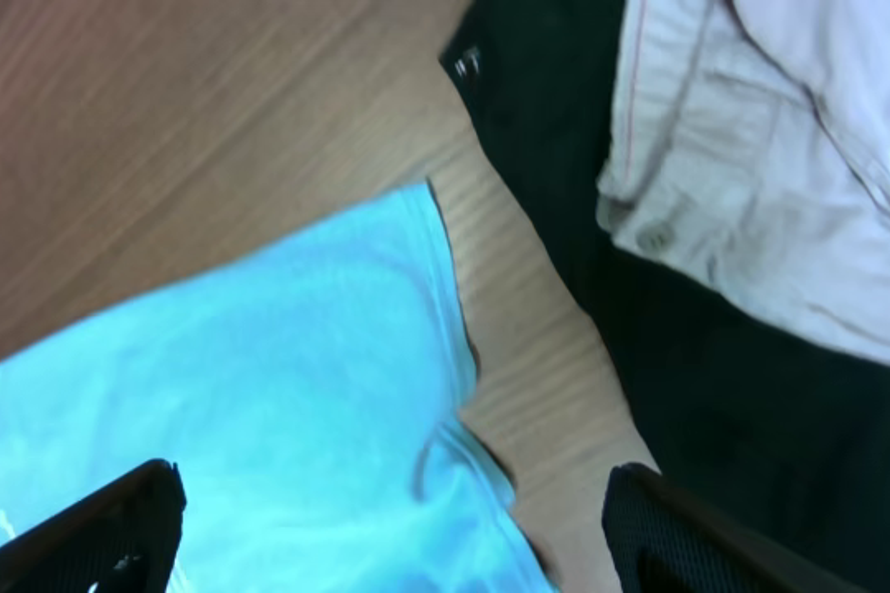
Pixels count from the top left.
The black garment at (x=780, y=422) sits on which side of the fingers, left or right? right
would 63 mm of forward travel leave the gripper short of the black garment at (x=780, y=422)
Write 1 for yes and 0 for no. 1
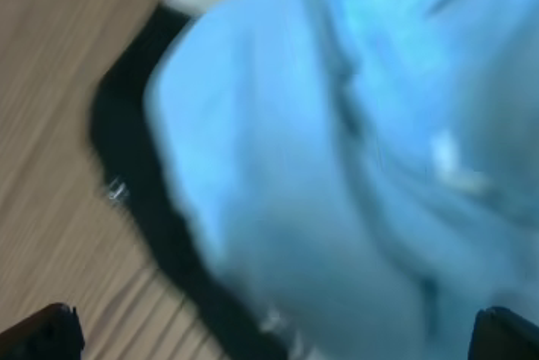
The black garment at (x=122, y=143) sits on which side of the fingers, left or right? left
would 69 mm of forward travel leave the gripper short of the black garment at (x=122, y=143)
Write 1 for yes and 0 for no. 1
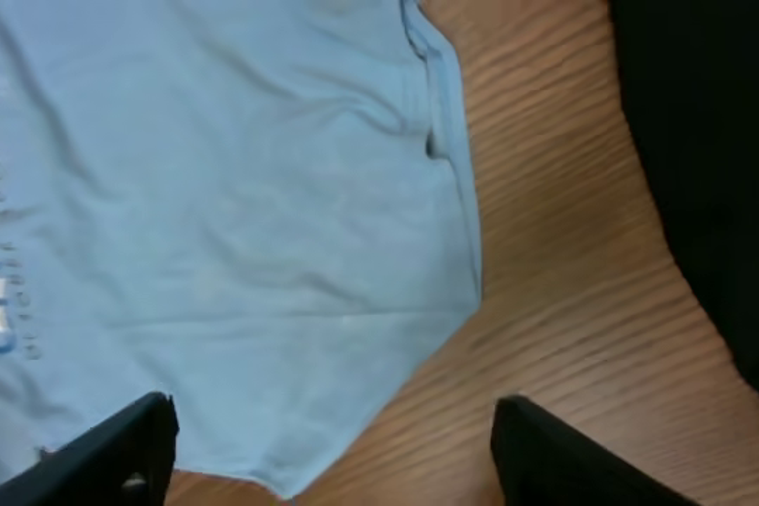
The T-shirt at (x=183, y=205) sits on which side of the fingers, left or right? left
would 170 mm of forward travel leave the gripper short of the T-shirt at (x=183, y=205)
Write 1 for yes and 0 for no. 1
